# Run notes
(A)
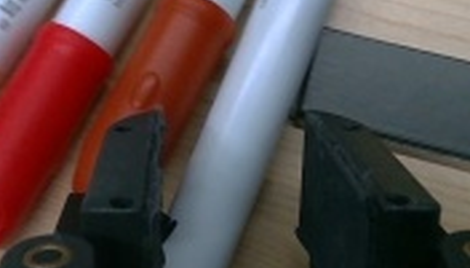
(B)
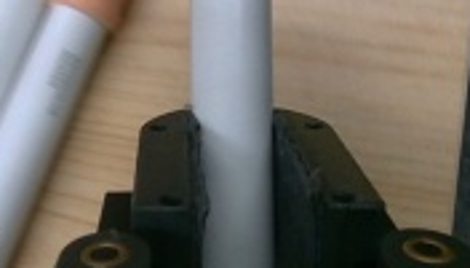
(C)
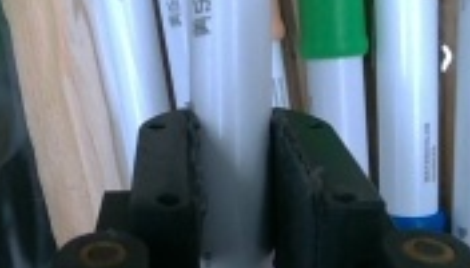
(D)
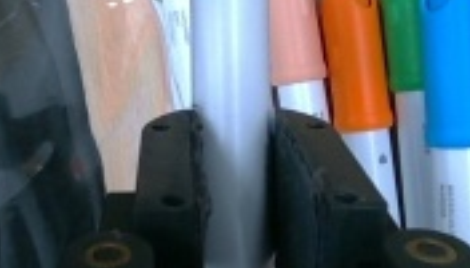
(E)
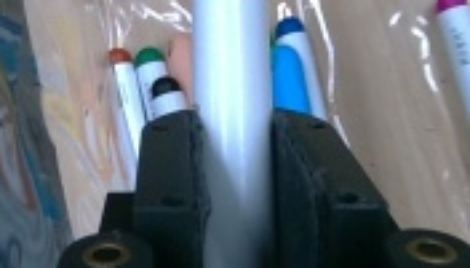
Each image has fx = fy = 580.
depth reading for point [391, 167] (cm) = 27.8
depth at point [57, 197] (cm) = 28.3
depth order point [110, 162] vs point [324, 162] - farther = point [110, 162]
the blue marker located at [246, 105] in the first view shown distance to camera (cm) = 11.5
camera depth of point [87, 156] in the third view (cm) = 18.0
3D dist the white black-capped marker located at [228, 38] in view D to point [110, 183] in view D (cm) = 11.4
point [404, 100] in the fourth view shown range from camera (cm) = 17.1
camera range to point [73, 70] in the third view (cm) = 17.5
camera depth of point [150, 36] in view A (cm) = 11.5
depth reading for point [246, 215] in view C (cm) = 9.6
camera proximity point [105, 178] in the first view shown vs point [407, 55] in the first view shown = point [105, 178] in the first view shown
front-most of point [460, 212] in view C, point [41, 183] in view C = point [460, 212] in view C
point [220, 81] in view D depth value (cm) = 10.9
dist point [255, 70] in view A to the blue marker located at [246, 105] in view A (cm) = 0.7
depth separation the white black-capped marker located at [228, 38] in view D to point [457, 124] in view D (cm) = 5.0
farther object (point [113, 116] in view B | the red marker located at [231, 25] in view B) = point [113, 116] in view B
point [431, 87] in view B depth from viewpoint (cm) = 14.3
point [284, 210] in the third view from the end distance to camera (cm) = 9.3
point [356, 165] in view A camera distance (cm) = 7.9
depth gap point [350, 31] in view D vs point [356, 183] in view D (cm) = 8.9
